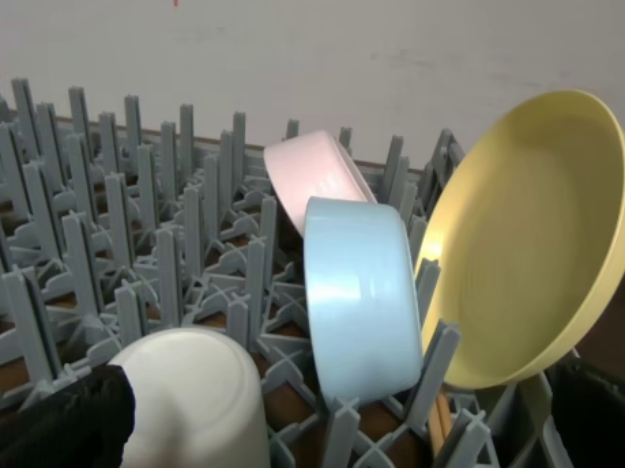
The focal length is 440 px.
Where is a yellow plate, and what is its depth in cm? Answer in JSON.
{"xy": [530, 240], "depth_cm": 27.0}
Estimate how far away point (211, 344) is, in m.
0.17
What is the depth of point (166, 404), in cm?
14.6
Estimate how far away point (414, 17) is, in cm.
52.1
